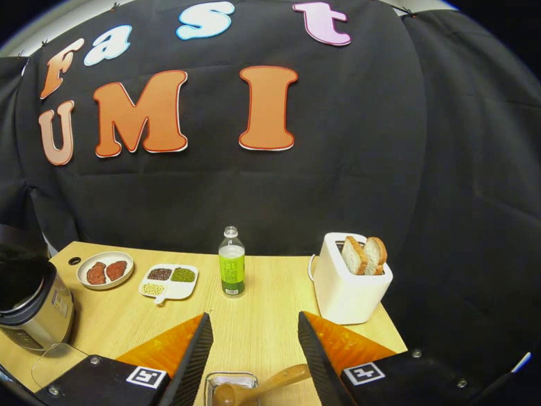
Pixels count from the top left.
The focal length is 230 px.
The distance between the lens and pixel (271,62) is 54 centimetres.
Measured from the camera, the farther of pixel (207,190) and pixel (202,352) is pixel (207,190).
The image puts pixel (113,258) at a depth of 59 centimetres.
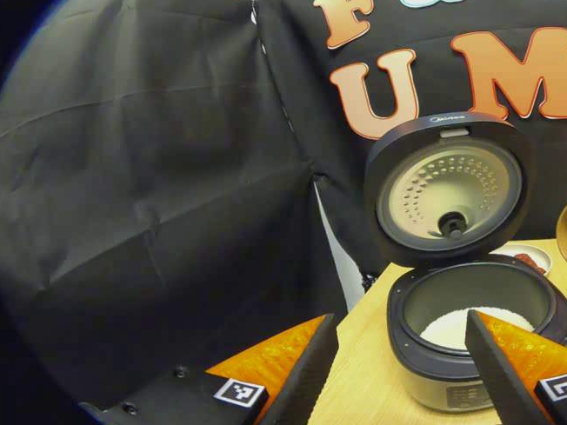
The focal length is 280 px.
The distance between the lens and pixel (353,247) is 114 centimetres.
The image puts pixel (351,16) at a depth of 71 centimetres.
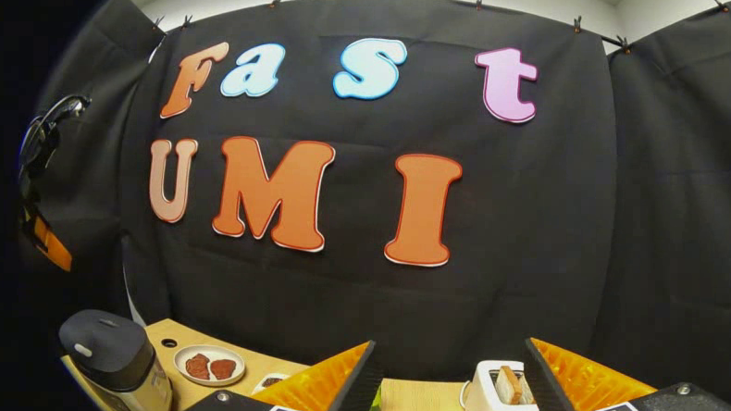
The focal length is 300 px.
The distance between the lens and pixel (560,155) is 68 centimetres.
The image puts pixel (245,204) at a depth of 77 centimetres.
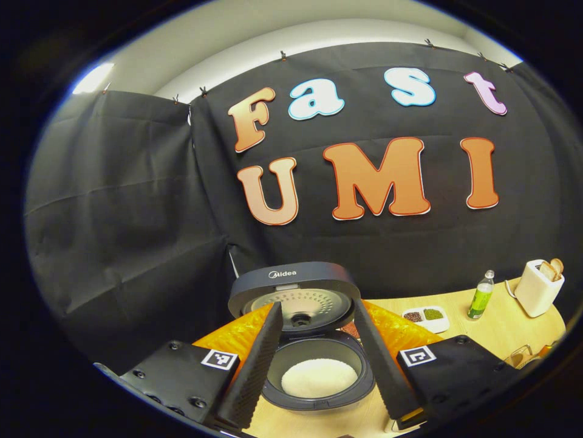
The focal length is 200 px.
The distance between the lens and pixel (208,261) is 89 centimetres.
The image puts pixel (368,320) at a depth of 10 centimetres.
